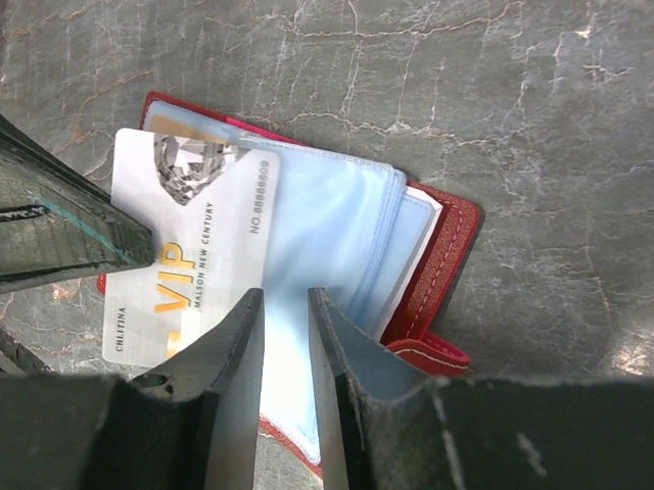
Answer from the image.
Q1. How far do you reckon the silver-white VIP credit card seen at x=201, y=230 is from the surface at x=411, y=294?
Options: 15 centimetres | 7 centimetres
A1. 7 centimetres

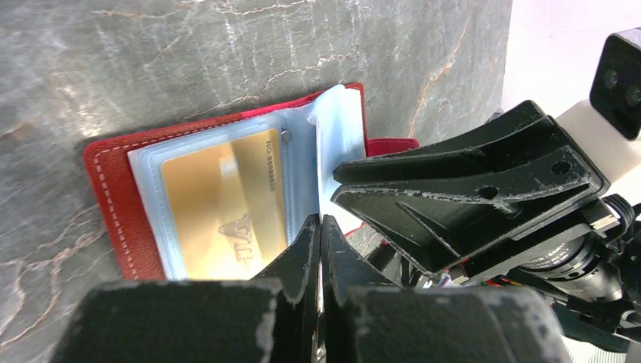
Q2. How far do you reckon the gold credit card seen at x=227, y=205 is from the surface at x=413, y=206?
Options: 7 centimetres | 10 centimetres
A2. 10 centimetres

